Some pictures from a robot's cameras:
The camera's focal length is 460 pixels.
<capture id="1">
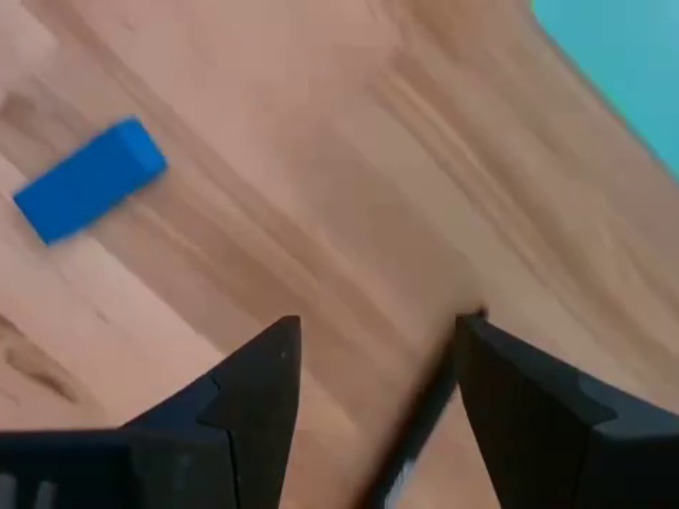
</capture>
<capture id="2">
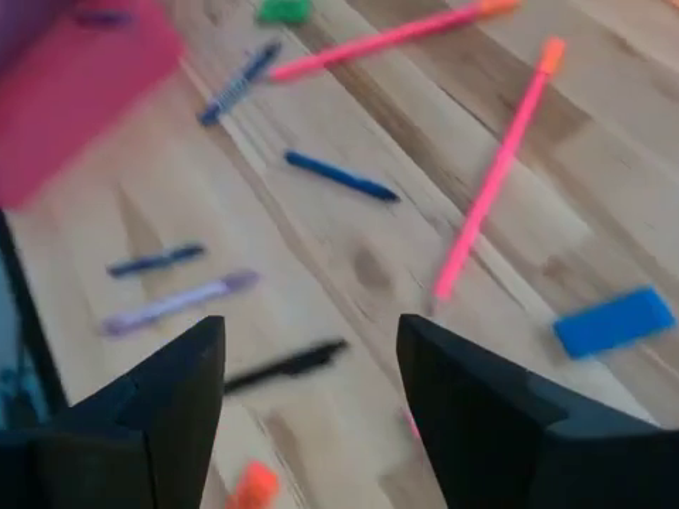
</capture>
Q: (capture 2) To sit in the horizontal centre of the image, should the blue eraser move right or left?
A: Left.
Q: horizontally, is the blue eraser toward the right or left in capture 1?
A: Left.
